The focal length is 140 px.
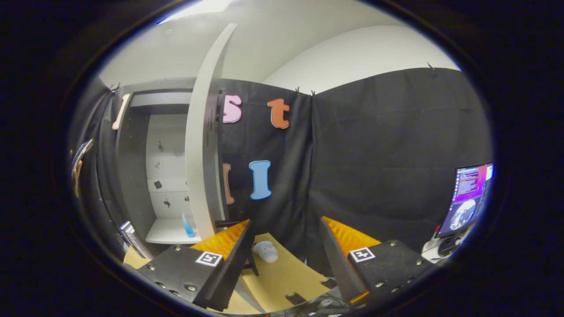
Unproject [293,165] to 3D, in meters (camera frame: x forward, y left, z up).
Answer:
(0.953, -0.048, -0.008)

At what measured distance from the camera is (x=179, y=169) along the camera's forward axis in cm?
60.1

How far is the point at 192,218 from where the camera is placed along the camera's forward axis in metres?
0.602

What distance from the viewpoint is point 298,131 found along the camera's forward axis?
957 mm

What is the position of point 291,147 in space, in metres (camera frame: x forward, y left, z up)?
(0.959, -0.039, 0.131)

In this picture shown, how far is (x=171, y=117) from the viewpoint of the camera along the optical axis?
0.577 m

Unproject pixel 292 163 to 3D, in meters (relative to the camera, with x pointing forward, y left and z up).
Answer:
(0.953, -0.042, 0.006)

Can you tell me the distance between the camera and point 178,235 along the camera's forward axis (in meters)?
0.387

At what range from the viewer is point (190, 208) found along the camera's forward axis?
0.607 meters

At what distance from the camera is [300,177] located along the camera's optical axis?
100.8 cm

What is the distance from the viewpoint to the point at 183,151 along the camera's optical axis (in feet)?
2.044

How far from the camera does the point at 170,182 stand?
1.851ft
